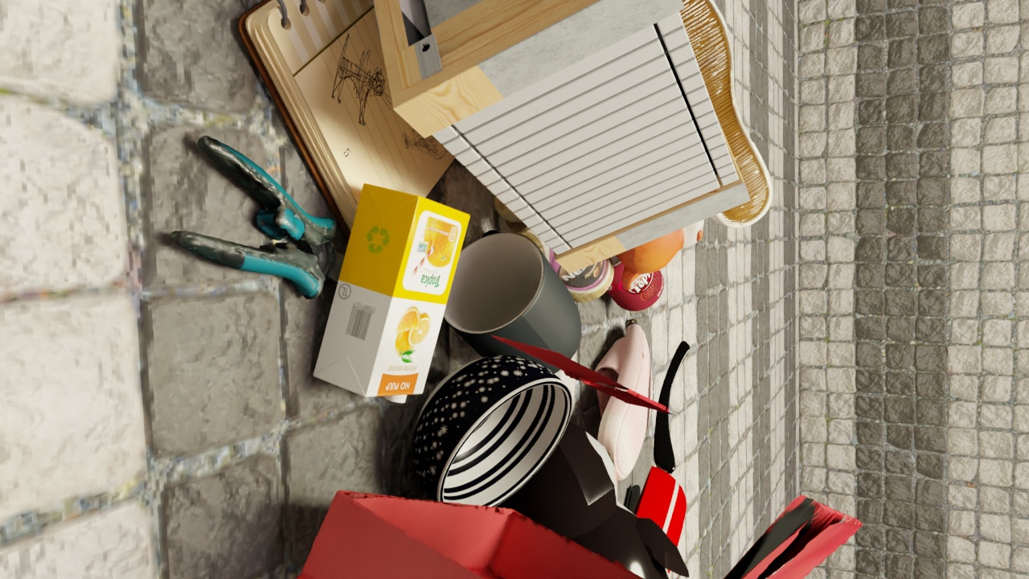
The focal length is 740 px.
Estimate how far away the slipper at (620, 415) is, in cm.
81.9
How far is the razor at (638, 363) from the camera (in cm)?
93.4
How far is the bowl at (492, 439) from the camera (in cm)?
52.1
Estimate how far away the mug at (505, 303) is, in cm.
57.3
